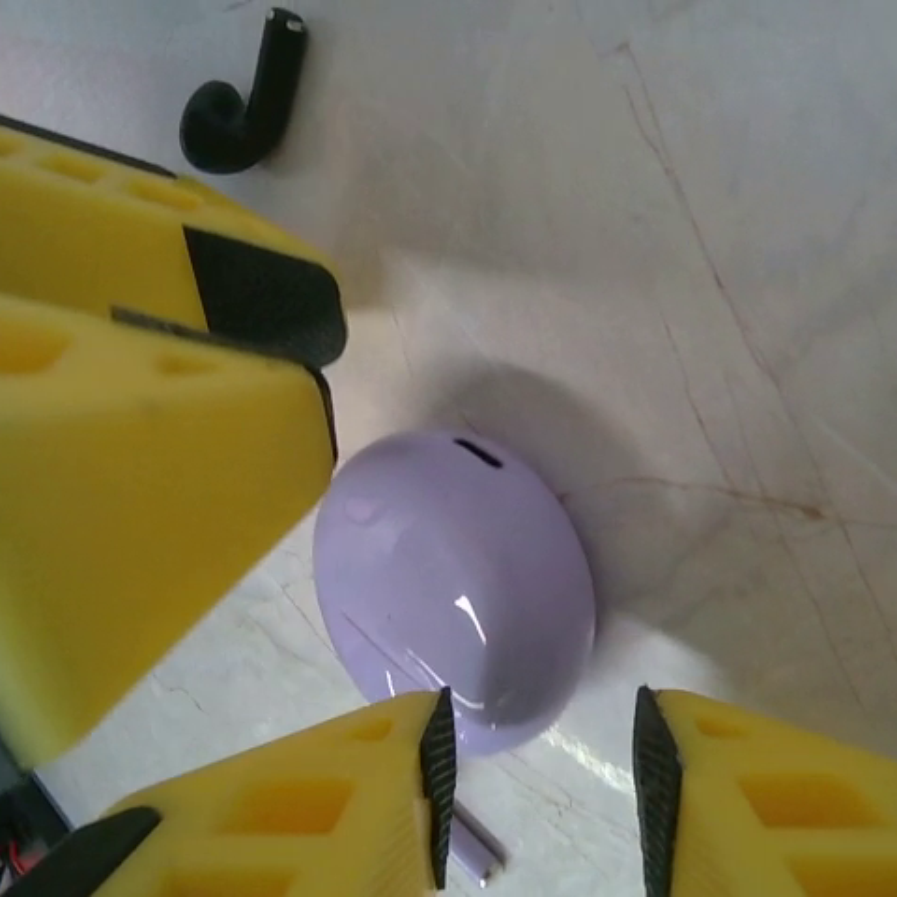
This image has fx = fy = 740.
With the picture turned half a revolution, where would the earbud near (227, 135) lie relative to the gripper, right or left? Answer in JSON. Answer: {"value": "right"}
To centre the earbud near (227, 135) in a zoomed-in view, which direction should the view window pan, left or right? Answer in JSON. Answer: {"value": "left"}
